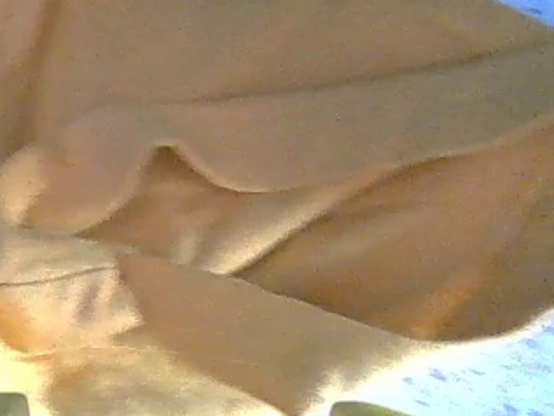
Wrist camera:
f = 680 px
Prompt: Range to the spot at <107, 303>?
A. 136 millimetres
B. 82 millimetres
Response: A. 136 millimetres

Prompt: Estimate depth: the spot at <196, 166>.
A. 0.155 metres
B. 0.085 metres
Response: A. 0.155 metres

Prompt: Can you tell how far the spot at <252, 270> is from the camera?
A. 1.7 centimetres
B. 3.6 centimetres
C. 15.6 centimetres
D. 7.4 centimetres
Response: C. 15.6 centimetres

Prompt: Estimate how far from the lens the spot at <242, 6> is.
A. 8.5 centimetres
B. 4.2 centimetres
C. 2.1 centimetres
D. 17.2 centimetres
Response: D. 17.2 centimetres

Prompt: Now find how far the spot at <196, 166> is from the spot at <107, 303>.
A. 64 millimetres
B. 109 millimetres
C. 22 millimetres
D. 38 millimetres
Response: D. 38 millimetres

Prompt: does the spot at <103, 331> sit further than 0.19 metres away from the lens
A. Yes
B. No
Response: B. No

